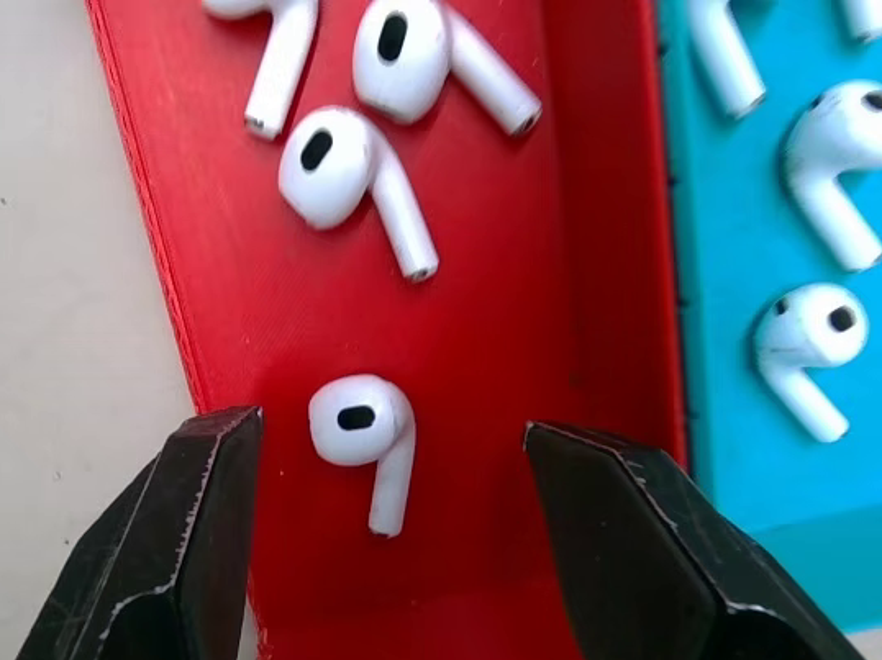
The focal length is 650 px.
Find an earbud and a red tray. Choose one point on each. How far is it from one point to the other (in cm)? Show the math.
Earbud: at (361, 416), depth ~ 10.9 cm
Red tray: at (546, 311), depth ~ 11.9 cm
Difference in the image plane ~ 3.9 cm
Depth difference = 11.9 - 10.9 = 1.0 cm
Straight-line distance = sqrt(difference in the image plane**2 + depth difference**2) = sqrt(3.9**2 + 1.0**2) = 4.0 cm
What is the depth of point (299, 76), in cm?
10.8
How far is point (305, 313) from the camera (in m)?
0.117
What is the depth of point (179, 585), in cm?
6.1
